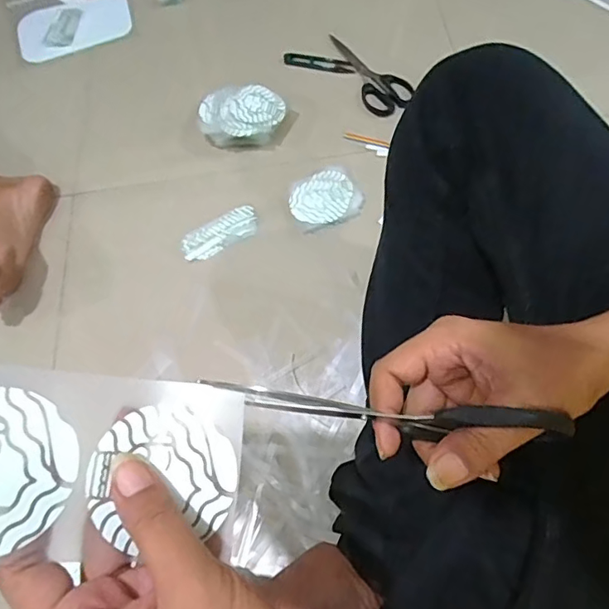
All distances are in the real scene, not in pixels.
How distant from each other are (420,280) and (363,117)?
16.50 inches

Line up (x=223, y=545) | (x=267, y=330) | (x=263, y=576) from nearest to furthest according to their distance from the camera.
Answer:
(x=223, y=545) → (x=263, y=576) → (x=267, y=330)

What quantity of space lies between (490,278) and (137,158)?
1.863 feet

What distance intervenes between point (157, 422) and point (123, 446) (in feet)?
0.061

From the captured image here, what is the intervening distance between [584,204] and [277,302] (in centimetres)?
35.9

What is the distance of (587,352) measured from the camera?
29.0 cm

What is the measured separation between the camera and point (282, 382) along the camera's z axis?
1.983 ft

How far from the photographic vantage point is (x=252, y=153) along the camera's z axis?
29.53 inches

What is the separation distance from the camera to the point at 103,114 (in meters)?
0.810

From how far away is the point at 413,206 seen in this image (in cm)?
42.1

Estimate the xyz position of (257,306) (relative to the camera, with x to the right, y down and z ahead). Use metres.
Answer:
(-0.059, 0.002, 0.647)

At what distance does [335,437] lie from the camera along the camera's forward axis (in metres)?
0.565

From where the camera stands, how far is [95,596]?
214 mm

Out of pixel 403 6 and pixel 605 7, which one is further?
pixel 403 6

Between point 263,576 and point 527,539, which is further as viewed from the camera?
point 263,576

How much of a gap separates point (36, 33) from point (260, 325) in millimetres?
680

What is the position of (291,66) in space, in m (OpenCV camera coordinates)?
(-0.021, -0.375, 0.820)

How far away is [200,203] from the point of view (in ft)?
2.352

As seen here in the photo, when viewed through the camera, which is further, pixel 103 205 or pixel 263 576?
pixel 103 205

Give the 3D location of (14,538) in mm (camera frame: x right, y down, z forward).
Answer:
(-120, 97, 217)

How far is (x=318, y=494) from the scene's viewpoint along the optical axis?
0.542 meters

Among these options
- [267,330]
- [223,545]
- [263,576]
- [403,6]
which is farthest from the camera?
[403,6]

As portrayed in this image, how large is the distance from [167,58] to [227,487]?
2.564ft
